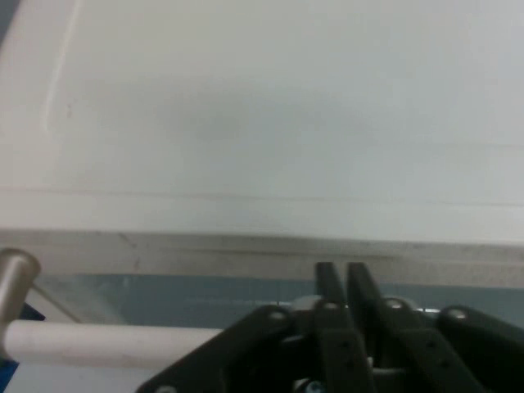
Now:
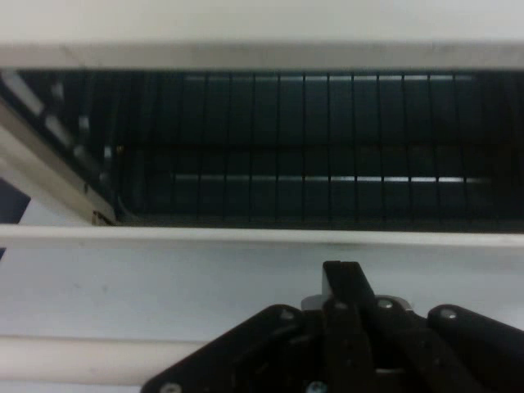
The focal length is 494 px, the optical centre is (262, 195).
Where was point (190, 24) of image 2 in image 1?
[220, 219]
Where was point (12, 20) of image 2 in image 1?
[82, 211]
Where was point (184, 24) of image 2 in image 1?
[215, 219]
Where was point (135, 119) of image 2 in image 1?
hidden
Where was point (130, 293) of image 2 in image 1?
out of view
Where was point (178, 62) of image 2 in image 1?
[209, 246]
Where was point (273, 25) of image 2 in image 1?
[283, 221]
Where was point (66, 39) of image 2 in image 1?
[124, 229]
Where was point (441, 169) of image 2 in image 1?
[428, 298]
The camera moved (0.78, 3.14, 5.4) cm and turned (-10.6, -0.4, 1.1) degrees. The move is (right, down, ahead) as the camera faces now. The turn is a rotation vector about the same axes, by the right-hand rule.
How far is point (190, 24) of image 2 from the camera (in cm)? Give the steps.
Match in image 1: (220, 219)
Lens distortion: small
Without the rotation = (220, 219) rotated by (10.6, 0.4, -1.1) degrees = (223, 128)
Parallax in y = 128 − 24 = 104 px
Pixels from centre = 128 − 195 = -67 px
Depth = (focal length × move down − pixels from centre × move ahead) ÷ parallax = (494 × 3.14 − (-67) × 5.4) ÷ 104 = (1551.16 − (-361.8)) ÷ 104 = 1912.96 ÷ 104 = 18.4 cm
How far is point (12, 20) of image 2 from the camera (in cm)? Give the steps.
Match in image 1: (82, 211)
Lens distortion: small
Without the rotation = (82, 211) rotated by (10.6, 0.4, -1.1) degrees = (83, 123)
Parallax in y = 123 − 20 = 103 px
Pixels from centre = 123 − 195 = -72 px
Depth = (focal length × move down − pixels from centre × move ahead) ÷ parallax = (494 × 3.14 − (-72) × 5.4) ÷ 103 = (1551.16 − (-388.8)) ÷ 103 = 1939.96 ÷ 103 = 18.8 cm
